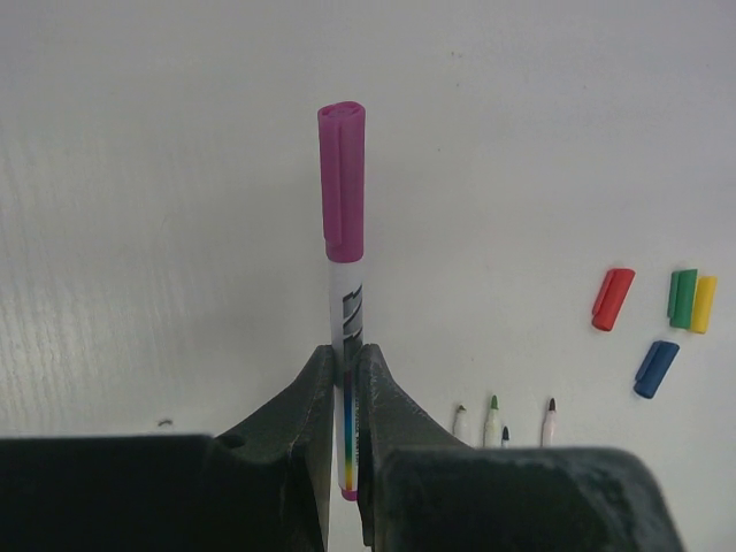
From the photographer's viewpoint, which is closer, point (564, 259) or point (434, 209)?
point (434, 209)

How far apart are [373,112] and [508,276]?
4.44 inches

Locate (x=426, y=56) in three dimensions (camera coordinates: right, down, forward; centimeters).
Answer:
(2.6, -11.3, 22.4)

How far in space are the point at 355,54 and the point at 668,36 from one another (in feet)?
0.785

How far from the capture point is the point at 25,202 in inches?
6.16

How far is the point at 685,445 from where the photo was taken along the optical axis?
0.309 meters

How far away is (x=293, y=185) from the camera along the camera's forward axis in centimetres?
19.6

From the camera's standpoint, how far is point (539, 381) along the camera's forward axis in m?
0.254

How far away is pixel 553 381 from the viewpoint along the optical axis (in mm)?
258

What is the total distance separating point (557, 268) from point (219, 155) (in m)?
0.192

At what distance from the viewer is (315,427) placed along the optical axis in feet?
0.286

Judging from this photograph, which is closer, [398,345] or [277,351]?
[277,351]

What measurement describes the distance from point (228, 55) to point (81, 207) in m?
0.085

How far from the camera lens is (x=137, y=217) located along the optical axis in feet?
0.561

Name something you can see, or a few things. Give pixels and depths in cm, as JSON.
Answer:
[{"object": "purple cap", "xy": [342, 178], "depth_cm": 11.5}, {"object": "red cap", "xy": [613, 298], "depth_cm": 26.9}, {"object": "grey-white pen", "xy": [345, 301], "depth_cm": 13.1}]

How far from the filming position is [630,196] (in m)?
0.287

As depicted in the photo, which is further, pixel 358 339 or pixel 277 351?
pixel 277 351

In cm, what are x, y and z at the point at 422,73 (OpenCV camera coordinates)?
(2.5, -10.4, 22.4)
